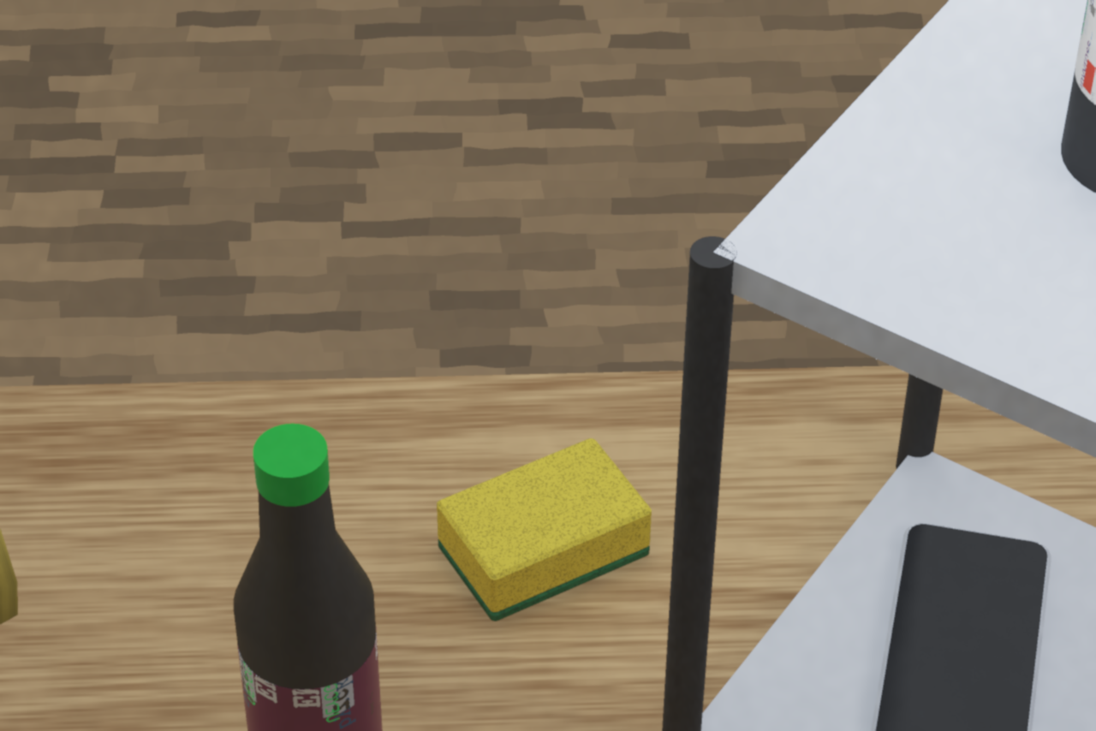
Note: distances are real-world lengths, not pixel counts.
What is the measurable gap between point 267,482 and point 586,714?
26.7 centimetres

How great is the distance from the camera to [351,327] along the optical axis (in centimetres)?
279.3

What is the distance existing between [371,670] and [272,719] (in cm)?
4.7

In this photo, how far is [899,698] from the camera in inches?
49.22

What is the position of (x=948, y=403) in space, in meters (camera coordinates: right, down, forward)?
(0.212, 0.020, 1.422)

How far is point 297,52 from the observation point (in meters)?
3.118

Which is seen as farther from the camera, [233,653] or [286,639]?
[233,653]

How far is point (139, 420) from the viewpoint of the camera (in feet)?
4.625

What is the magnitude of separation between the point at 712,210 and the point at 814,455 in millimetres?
1548

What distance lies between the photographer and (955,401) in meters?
1.423

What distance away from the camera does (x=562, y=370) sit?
9.024 feet

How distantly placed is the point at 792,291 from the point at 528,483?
346 millimetres

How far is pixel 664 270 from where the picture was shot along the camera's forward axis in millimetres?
2857

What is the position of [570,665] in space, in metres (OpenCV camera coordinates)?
(0.011, 0.145, 1.295)

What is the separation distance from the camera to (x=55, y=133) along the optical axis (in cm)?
301.3

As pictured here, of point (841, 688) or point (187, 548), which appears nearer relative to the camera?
point (841, 688)

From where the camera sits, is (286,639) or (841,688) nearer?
(286,639)
